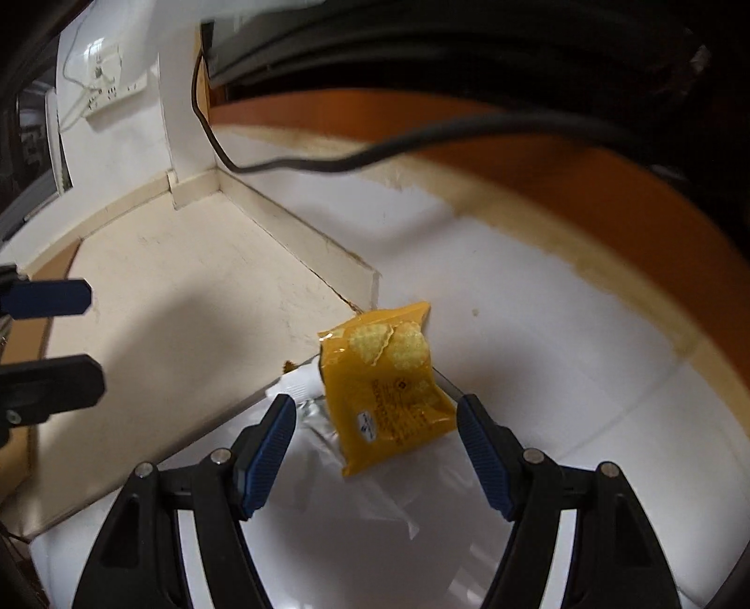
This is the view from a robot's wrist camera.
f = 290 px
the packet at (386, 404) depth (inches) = 5.2
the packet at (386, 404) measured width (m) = 0.052
